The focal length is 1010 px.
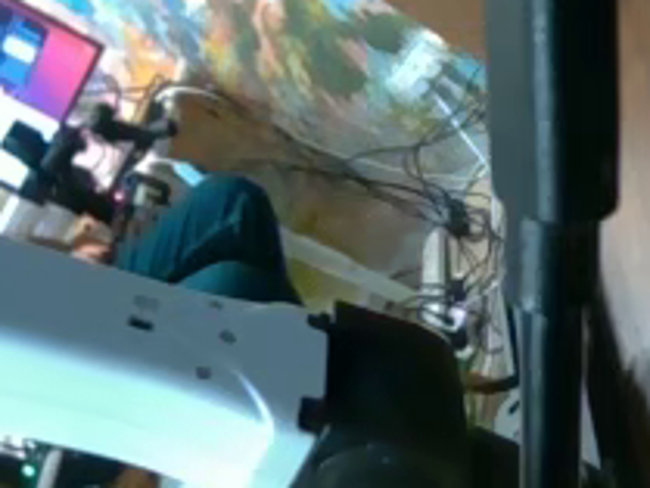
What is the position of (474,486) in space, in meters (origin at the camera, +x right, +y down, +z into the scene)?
(0.060, 0.097, 0.401)

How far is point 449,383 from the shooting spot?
1.357 feet

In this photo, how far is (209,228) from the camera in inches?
80.34

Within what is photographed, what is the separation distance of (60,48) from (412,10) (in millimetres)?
2033

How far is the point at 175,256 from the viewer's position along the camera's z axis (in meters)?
2.043

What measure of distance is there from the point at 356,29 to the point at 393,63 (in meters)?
0.139

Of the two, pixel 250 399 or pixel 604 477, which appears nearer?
pixel 250 399

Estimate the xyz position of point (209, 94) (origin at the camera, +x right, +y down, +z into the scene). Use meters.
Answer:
(-0.298, -0.411, 2.911)

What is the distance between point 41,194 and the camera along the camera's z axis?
2496 millimetres

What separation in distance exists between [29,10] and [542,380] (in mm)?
2825

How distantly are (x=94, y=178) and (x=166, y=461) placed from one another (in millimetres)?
2190

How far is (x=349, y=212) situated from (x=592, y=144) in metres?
2.888

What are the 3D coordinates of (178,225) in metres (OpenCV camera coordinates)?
(-0.271, -0.037, 2.091)

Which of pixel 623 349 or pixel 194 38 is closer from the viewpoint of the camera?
pixel 623 349

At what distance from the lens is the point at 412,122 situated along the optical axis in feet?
9.639

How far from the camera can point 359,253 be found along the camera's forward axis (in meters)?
2.919

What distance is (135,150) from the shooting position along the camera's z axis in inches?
102.47

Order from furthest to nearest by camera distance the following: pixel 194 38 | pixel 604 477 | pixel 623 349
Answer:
pixel 194 38 → pixel 623 349 → pixel 604 477

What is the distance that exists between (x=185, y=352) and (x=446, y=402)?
102 millimetres

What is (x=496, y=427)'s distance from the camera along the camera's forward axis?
0.540m

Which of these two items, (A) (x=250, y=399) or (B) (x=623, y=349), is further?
(B) (x=623, y=349)

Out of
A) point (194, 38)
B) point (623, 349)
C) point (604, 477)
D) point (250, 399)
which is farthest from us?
point (194, 38)

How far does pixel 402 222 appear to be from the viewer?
2.980 meters
